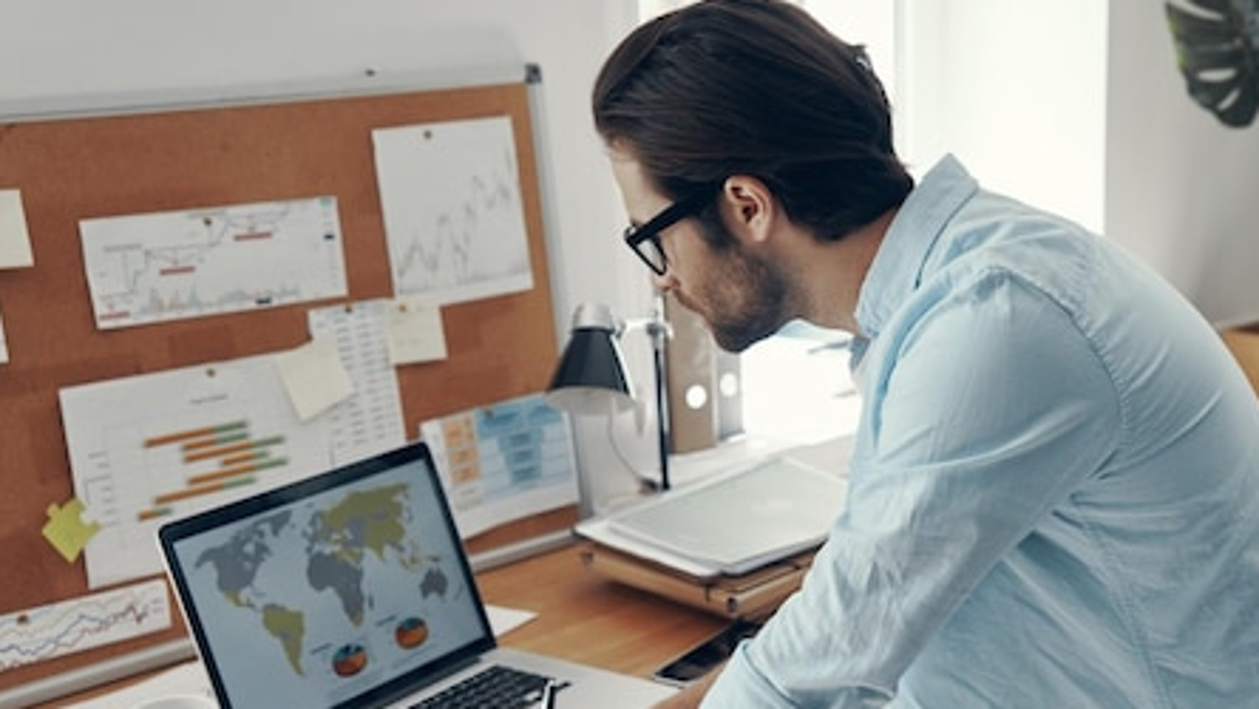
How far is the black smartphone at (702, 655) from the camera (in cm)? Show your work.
Edge pixels: (667, 681), (760, 623)
Physical span parallel to the image plane ≈ 11.7 cm
Span in pixels = sqrt((760 - 667)^2 + (681 - 623)^2) = 110 px
Focal length ≈ 1830 px
Distance = focal length * physical span / span in pixels = 1830 * 11.7 / 110 = 194.6 cm
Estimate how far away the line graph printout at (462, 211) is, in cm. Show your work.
Edge pixels: (438, 121), (463, 303)
Physical span parallel to the image plane ≈ 21.3 cm
Span in pixels = sqrt((463 - 438)^2 + (303 - 121)^2) = 184 px
Distance = focal length * physical span / span in pixels = 1830 * 21.3 / 184 = 211.8 cm
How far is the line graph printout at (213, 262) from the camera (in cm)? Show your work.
Edge pixels: (84, 276), (343, 243)
Physical span parallel to the image plane ≈ 27.3 cm
Span in pixels = sqrt((343 - 84)^2 + (276 - 243)^2) = 261 px
Distance = focal length * physical span / span in pixels = 1830 * 27.3 / 261 = 191.4 cm
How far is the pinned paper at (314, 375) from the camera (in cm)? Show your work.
Edge pixels: (300, 345), (329, 410)
Physical span parallel to the image plane ≈ 7.9 cm
Span in pixels = sqrt((329 - 300)^2 + (410 - 345)^2) = 71 px
Distance = focal length * physical span / span in pixels = 1830 * 7.9 / 71 = 203.6 cm
